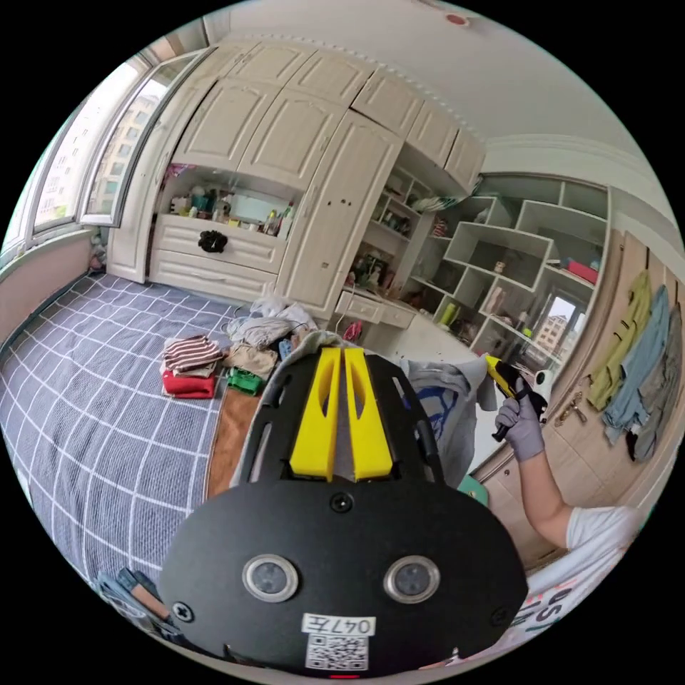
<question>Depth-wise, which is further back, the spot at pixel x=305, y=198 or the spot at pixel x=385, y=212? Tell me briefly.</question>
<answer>The spot at pixel x=385, y=212.</answer>
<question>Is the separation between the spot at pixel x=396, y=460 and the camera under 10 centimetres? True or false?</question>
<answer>true</answer>
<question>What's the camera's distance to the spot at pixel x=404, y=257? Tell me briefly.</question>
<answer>About 290 centimetres.</answer>
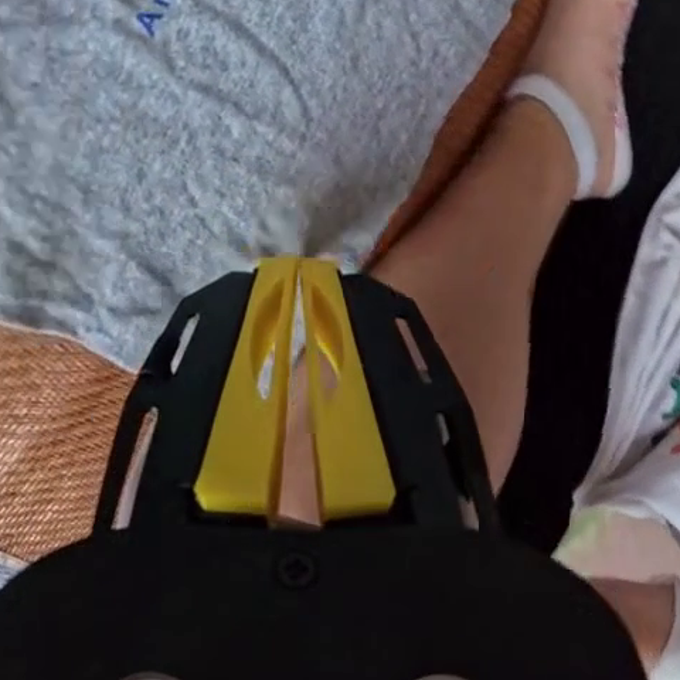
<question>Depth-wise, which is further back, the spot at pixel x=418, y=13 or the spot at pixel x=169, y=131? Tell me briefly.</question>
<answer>The spot at pixel x=418, y=13.</answer>
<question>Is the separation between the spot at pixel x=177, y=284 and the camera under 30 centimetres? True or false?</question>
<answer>true</answer>
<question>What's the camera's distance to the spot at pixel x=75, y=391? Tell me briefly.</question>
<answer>About 23 centimetres.</answer>
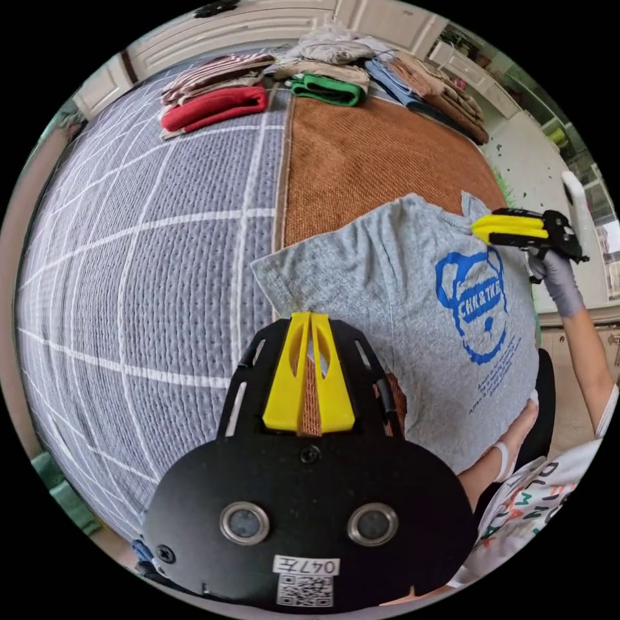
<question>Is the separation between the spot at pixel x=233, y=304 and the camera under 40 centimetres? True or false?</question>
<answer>true</answer>
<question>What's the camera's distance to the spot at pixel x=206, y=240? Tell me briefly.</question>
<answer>About 26 centimetres.</answer>
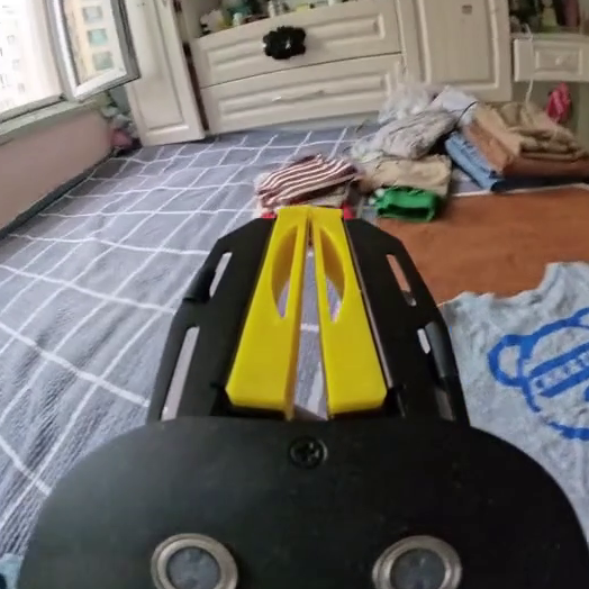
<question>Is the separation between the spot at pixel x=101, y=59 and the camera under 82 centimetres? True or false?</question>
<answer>false</answer>
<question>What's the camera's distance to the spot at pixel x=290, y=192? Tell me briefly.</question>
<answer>About 107 centimetres.</answer>
